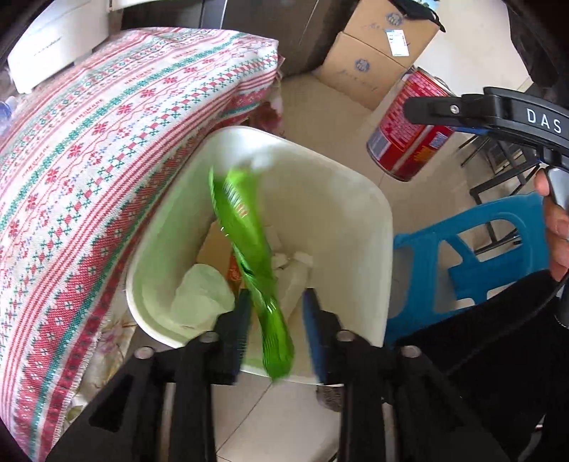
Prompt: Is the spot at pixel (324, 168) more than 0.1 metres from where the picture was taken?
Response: Yes.

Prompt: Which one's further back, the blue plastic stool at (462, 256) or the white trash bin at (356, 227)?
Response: blue plastic stool

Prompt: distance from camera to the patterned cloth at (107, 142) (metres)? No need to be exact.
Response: 0.12

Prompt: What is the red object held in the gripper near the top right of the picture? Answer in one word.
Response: Can

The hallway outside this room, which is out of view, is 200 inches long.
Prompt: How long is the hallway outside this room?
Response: The hallway is 200 inches long.

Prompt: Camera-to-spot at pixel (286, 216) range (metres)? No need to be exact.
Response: 0.34

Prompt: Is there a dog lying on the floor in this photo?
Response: No, there isn't.

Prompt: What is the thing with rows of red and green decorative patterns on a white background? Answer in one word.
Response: Cloth

